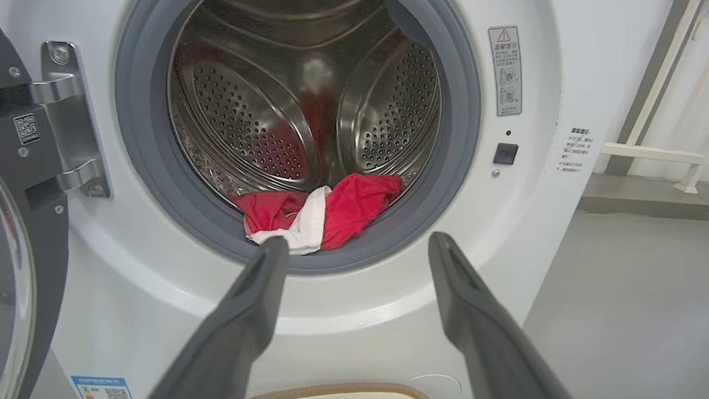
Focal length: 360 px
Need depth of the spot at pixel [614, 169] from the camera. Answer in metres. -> 1.567 metres
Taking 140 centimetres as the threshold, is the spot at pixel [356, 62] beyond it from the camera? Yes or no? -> no
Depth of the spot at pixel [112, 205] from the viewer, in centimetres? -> 35.8 centimetres
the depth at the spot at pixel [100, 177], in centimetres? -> 33.9 centimetres
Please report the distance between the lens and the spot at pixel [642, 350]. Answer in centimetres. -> 74.2 centimetres
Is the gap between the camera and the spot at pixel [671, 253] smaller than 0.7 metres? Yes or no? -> no
